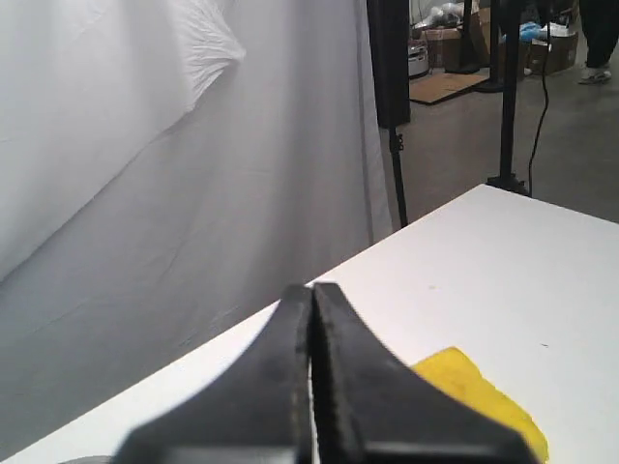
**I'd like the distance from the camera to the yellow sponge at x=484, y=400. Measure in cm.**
42.9 cm, roughly.

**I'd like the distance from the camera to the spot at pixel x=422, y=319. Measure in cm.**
61.2 cm, roughly.

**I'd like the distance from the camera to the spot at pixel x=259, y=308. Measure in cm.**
138.0 cm, roughly.

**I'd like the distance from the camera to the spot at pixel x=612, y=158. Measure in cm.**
231.0 cm, roughly.

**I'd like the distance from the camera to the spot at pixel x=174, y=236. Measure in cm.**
111.9 cm, roughly.

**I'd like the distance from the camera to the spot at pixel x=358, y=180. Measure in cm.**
150.3 cm, roughly.

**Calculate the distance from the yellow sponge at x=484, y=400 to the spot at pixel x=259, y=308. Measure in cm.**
About 100.3 cm.

